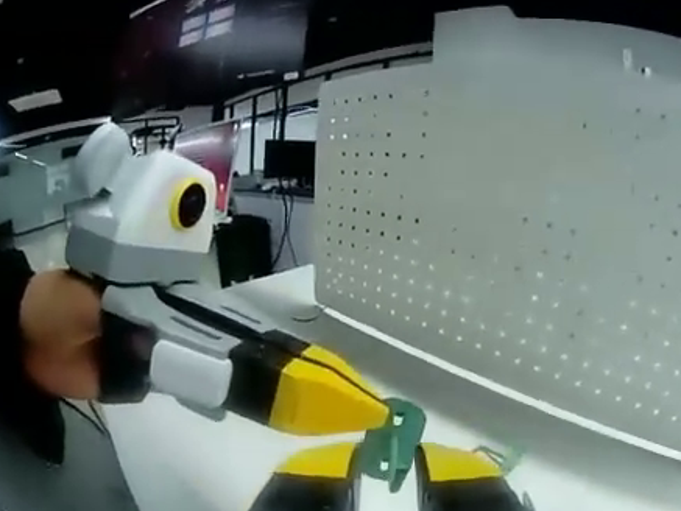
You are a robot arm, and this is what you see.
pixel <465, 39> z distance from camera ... 2.475 m.
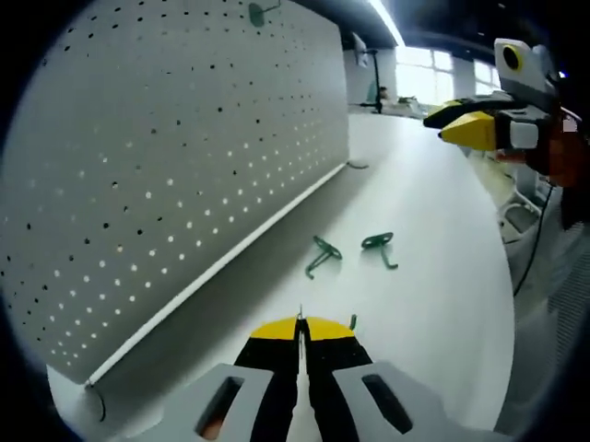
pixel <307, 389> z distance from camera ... 0.116 m.
